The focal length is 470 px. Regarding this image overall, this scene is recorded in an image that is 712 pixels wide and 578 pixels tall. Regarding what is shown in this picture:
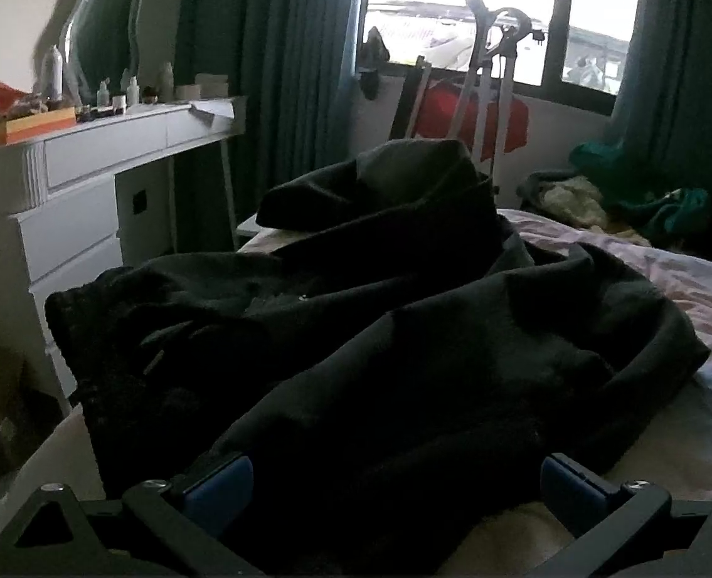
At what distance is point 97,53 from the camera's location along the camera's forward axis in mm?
1433

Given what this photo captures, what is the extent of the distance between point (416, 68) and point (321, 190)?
2.156ft

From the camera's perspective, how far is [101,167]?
1127mm

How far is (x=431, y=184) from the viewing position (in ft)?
1.761

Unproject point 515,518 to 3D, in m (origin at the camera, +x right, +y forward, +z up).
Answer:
(0.095, 0.247, -0.137)

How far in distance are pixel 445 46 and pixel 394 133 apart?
1.003 metres

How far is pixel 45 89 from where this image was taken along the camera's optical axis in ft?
3.542

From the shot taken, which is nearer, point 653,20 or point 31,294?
point 31,294

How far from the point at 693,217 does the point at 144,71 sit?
7.091ft

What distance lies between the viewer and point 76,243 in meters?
1.073

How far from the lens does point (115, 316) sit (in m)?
0.323

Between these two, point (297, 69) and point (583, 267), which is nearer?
point (583, 267)

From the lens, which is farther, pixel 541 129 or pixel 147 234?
pixel 147 234

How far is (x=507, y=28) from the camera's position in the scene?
107.3 centimetres

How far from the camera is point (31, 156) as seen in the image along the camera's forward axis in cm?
88.9

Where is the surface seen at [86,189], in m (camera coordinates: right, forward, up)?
(-0.718, 1.089, 0.282)

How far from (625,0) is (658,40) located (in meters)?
0.342
